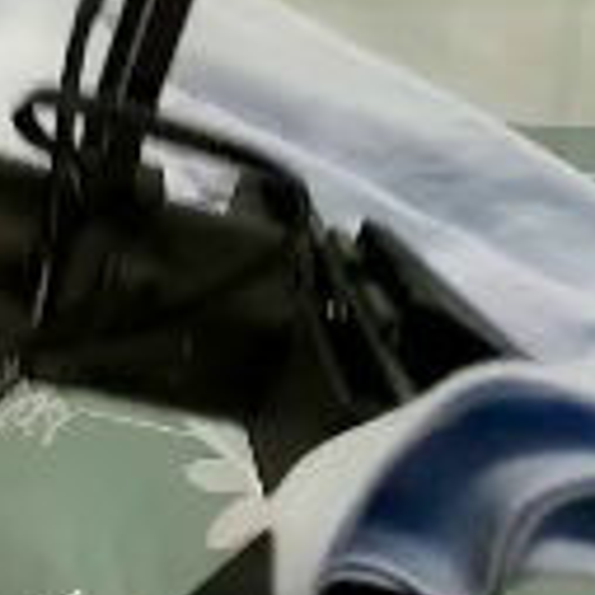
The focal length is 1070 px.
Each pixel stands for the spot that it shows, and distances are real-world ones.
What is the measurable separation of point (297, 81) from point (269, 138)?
24 mm

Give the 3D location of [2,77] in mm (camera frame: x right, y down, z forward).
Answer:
(-133, -99, 487)

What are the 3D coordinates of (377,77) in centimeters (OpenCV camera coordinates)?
(3.0, -8.2, 40.7)

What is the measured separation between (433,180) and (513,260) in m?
0.042

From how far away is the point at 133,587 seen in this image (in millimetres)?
464

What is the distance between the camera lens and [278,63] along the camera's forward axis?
42.5cm

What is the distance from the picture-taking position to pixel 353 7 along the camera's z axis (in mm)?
413

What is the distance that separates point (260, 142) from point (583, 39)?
125mm

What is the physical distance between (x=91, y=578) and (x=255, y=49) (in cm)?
24.2

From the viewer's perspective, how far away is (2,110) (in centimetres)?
48.6

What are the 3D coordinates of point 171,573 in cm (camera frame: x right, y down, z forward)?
(-5.4, 11.9, 45.4)

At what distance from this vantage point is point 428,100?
0.397m

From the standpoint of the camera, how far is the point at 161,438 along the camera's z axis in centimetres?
45.6

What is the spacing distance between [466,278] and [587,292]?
4.2 cm

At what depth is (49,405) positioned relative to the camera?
1.594 feet

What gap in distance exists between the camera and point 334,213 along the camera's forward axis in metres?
0.404

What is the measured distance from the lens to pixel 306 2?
1.384ft

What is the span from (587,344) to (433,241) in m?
0.066
